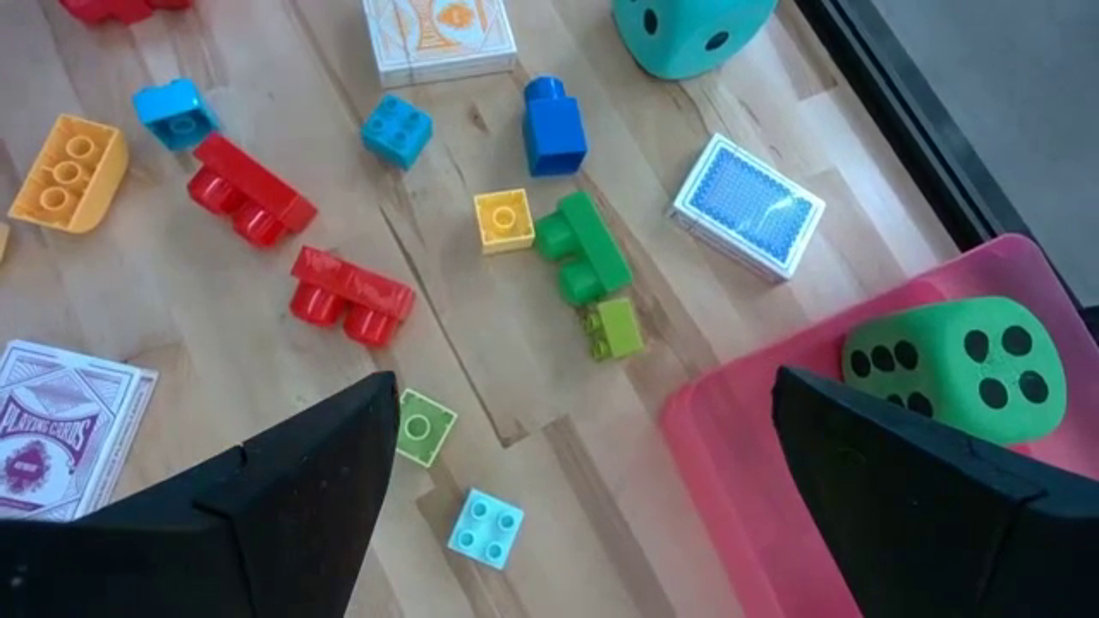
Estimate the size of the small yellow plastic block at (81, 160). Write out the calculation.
True size ≈ 6.4 cm
Edge pixels: (50, 228), (99, 123)
Apparent size = √((99 − 50)² + (228 − 123)²) = 116 px
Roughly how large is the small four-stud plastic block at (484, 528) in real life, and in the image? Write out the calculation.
True size ≈ 3.2 cm
Edge pixels: (458, 517), (513, 541)
Apparent size = √((513 − 458)² + (541 − 517)²) = 60 px
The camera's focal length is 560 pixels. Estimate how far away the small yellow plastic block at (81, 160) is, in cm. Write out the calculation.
Depth = focal length × true size / apparent size = 560 × 6.4 / 116 = 30.9 cm
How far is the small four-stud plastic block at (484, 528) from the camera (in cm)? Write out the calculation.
Depth = focal length × true size / apparent size = 560 × 3.2 / 60 = 29.9 cm
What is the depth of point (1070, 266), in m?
1.469
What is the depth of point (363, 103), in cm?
36.4
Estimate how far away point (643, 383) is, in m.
0.349
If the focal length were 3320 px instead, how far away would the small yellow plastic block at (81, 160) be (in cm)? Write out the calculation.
Depth = focal length × true size / apparent size = 3320 × 6.4 / 116 = 183.2 cm
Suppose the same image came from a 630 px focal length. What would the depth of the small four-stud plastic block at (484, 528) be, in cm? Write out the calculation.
Depth = focal length × true size / apparent size = 630 × 3.2 / 60 = 33.6 cm
